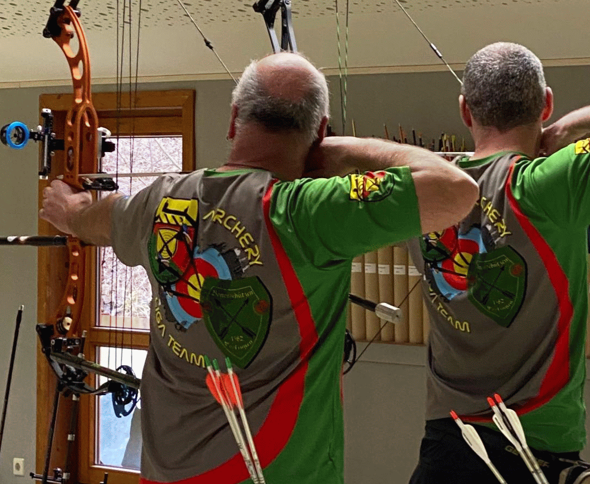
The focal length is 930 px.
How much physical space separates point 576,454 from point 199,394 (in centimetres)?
73

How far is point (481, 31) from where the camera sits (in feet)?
11.0

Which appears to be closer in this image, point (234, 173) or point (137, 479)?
point (234, 173)

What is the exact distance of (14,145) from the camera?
2.41 metres

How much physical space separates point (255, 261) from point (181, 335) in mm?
200

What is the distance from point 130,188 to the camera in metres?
4.25

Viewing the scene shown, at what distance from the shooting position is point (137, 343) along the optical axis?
179 inches

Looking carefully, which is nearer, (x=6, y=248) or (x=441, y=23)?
(x=441, y=23)

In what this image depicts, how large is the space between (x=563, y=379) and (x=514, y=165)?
1.33 ft

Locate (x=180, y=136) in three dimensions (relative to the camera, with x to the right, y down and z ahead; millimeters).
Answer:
(-538, -496, 4405)

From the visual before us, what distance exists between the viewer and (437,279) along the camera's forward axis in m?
1.87

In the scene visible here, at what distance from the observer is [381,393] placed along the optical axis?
389 centimetres

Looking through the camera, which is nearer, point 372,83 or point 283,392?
point 283,392

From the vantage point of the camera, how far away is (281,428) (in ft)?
5.01

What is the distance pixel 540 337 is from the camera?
1.71m

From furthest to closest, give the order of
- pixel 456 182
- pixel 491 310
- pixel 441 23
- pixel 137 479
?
pixel 137 479
pixel 441 23
pixel 491 310
pixel 456 182

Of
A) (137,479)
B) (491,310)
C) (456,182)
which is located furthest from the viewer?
(137,479)

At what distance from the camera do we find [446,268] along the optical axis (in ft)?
6.08

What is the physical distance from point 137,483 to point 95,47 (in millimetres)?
2065

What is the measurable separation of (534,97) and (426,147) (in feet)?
6.35

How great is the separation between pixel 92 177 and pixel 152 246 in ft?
1.96

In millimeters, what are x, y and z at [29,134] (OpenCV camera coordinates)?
(-682, -275, 2416)

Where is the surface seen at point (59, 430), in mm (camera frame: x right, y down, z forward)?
(-1160, 929, 4634)
